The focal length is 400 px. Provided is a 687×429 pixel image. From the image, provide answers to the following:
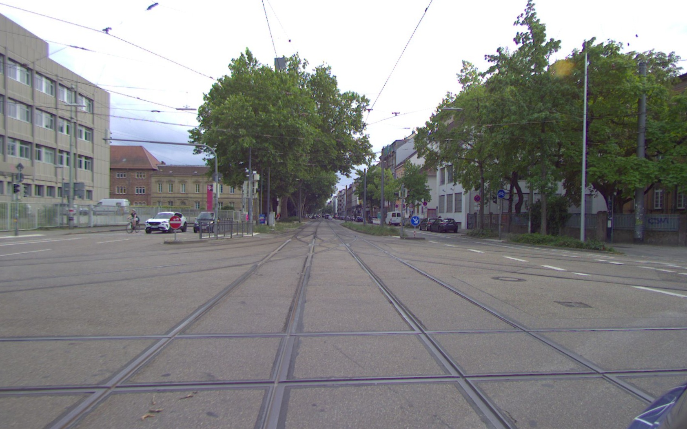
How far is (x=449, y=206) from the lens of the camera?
54467mm

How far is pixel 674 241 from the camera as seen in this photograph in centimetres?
2373

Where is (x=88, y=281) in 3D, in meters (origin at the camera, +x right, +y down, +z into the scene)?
(-5.25, 1.32, 8.07)

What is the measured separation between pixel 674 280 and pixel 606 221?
17.8 meters

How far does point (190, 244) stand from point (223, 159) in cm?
1588

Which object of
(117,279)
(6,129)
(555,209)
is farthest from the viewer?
(6,129)

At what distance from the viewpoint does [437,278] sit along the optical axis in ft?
31.6

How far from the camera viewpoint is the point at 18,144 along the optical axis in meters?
49.2

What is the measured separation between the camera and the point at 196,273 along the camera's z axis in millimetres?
9629

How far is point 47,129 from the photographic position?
54408 mm

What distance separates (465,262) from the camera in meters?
13.1

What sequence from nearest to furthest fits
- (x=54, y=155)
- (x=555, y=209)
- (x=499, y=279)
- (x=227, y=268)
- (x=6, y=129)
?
(x=499, y=279) < (x=227, y=268) < (x=555, y=209) < (x=6, y=129) < (x=54, y=155)

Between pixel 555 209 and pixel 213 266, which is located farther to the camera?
pixel 555 209

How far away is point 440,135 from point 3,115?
50.6 m

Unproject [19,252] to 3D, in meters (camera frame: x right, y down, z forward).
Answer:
(-10.69, 1.21, 12.81)

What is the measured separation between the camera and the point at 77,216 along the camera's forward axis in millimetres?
33707

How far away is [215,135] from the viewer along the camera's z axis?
111 feet

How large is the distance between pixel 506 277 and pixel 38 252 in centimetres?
1465

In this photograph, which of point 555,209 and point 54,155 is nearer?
point 555,209

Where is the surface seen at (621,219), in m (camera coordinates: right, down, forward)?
(16.78, 0.31, 25.45)

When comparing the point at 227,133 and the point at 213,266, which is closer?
the point at 213,266

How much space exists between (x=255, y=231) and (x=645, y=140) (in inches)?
960

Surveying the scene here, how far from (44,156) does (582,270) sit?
212 feet
